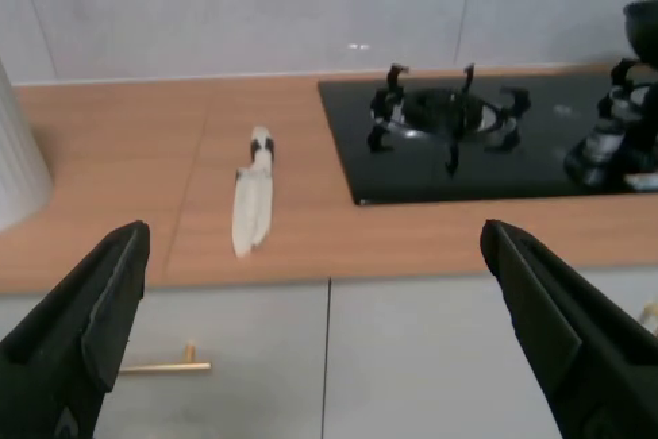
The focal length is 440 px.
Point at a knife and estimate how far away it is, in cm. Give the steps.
Location: (251, 204)
Edges: (236, 190), (272, 193)
Apparent size = √((272 − 236)² + (193 − 190)²) = 36 px
True size ≈ 4.1 cm
Distance = focal length × true size / apparent size = 440 × 4.1 / 36 = 50.1 cm
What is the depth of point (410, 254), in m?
0.41
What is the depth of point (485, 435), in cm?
66.1
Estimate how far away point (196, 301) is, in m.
0.43
